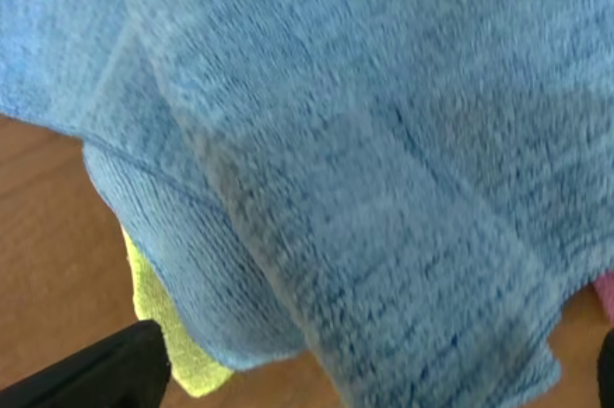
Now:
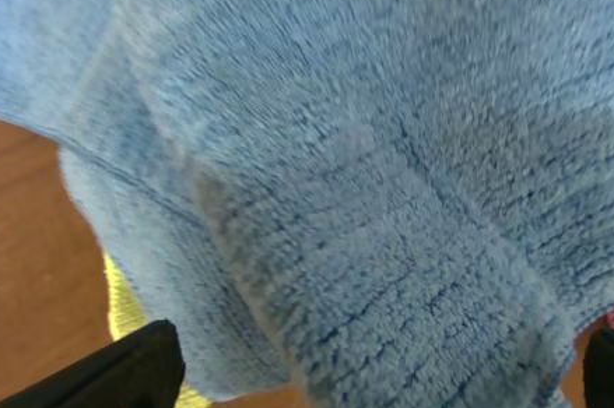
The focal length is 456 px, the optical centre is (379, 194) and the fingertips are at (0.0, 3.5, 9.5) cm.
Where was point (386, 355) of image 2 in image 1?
[387, 312]
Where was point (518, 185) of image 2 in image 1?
[506, 165]
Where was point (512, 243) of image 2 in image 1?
[502, 218]
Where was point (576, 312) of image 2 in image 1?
[563, 280]
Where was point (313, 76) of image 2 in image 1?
[316, 69]
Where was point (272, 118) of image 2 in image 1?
[279, 108]
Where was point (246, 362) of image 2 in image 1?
[263, 332]
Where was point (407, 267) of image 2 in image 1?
[405, 238]
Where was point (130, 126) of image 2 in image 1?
[149, 121]
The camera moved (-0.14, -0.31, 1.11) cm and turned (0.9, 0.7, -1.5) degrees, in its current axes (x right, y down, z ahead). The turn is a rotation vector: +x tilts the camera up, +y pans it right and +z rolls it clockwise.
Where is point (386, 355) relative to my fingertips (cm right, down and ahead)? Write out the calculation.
Same point in image 1: (387, 312)
Lens distortion: small
With the camera's turn undone = (387, 312) rotated by (-0.9, -0.7, 1.5) degrees = (378, 320)
Disparity in y = 320 - 355 = -35 px
Pixels from centre = 320 - 194 = 126 px
Depth = (focal length · move down - pixels from centre · move ahead) / disparity = (456 · (-0.31) - 126 · 1.11) / (-35) = (-141.36 - 139.86) / (-35) = -281.22 / (-35) = 8.0 cm
Right of the camera = (x - centre x) · depth / focal length = (386 - 379) · 8.0 / 456 = 0.1 cm
Down from the camera = (y - centre y) · depth / focal length = (355 - 194) · 8.0 / 456 = 2.8 cm
From the fingertips = (right, down, depth) - fingertips = (0.1, 2.8, 8.0) - (0.0, 3.5, 9.5) = (0.1, -0.7, -1.5) cm
Is that point where the fingertips would close? maybe
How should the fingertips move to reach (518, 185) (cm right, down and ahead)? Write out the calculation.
Same point in image 1: (506, 165)
Lens distortion: small
With the camera's turn undone = (506, 165) rotated by (-0.9, -0.7, 1.5) degrees = (501, 176)
Disparity in x = 501 - 518 = -17 px
Pixels from centre = 501 - 379 = 122 px
Depth = (focal length · move right - pixels from centre · move ahead) / disparity = (456 · (-0.14) - 122 · 1.11) / (-17) = (-63.84 - 135.42) / (-17) = -199.26 / (-17) = 11.7 cm
Right of the camera = (x - centre x) · depth / focal length = (518 - 379) · 11.7 / 456 = 3.6 cm
Down from the camera = (y - centre y) · depth / focal length = (185 - 194) · 11.7 / 456 = -0.2 cm
From the fingertips = (right, down, depth) - fingertips = (3.6, -0.2, 11.7) - (0.0, 3.5, 9.5) = (3.6, -3.7, 2.2) cm
Is that point where the fingertips would close? no
